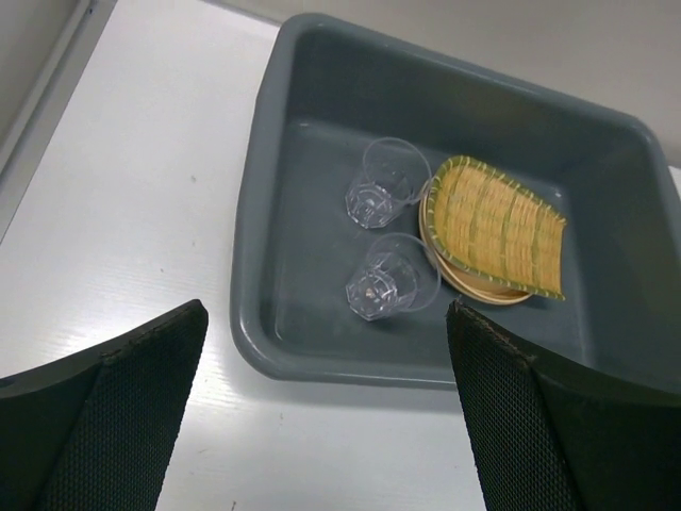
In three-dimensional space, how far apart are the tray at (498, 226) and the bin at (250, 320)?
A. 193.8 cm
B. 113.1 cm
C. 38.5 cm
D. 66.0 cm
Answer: C.
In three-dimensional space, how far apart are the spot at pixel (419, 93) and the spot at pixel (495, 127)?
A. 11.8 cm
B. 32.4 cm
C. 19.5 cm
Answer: A.
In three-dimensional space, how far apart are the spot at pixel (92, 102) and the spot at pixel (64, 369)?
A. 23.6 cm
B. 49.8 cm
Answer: B.
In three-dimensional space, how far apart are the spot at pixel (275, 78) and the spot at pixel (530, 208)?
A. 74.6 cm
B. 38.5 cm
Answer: B.
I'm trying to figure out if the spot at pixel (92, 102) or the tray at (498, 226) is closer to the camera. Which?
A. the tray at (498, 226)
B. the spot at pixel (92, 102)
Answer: B.
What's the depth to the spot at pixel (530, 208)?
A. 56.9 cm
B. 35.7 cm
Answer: A.
